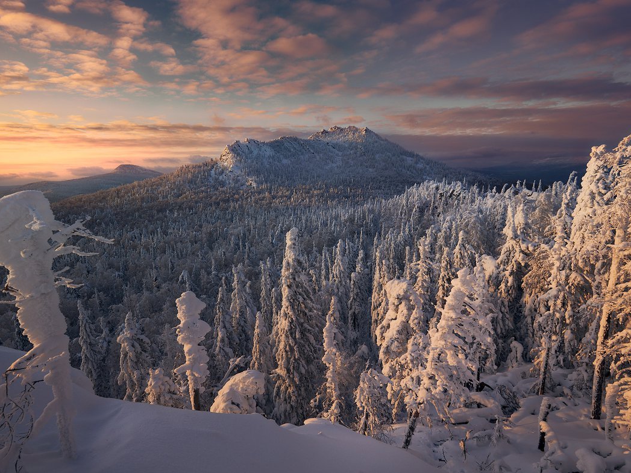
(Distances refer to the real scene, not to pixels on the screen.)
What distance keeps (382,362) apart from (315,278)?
32.4 metres

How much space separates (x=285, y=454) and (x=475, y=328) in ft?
25.8

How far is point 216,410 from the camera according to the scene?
550 inches

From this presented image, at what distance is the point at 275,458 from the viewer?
604cm

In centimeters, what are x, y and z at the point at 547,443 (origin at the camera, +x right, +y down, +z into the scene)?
(970, 864, 1226)

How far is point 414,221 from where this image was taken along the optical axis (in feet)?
256

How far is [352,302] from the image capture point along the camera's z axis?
40808mm

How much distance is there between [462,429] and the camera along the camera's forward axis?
50.3ft

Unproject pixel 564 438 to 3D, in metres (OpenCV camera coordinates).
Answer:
(10.56, 8.57, 12.43)

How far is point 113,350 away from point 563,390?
50.2 meters

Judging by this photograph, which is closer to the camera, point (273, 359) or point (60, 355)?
point (60, 355)

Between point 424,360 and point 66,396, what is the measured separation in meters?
11.1

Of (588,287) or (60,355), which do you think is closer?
(60,355)

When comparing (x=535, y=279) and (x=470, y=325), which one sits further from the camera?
(x=535, y=279)

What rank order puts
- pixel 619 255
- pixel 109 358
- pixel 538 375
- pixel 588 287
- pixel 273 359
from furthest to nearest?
1. pixel 109 358
2. pixel 273 359
3. pixel 538 375
4. pixel 588 287
5. pixel 619 255

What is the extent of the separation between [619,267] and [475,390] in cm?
1009

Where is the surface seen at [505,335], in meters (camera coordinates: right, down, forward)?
(16.56, 8.66, 25.58)

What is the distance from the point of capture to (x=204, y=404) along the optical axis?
78.1 feet

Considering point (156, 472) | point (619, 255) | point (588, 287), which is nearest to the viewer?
point (156, 472)

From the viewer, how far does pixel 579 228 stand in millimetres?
13574

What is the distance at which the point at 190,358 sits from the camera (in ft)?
46.1

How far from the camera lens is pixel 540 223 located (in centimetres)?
2957

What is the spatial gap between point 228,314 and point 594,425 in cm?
2845
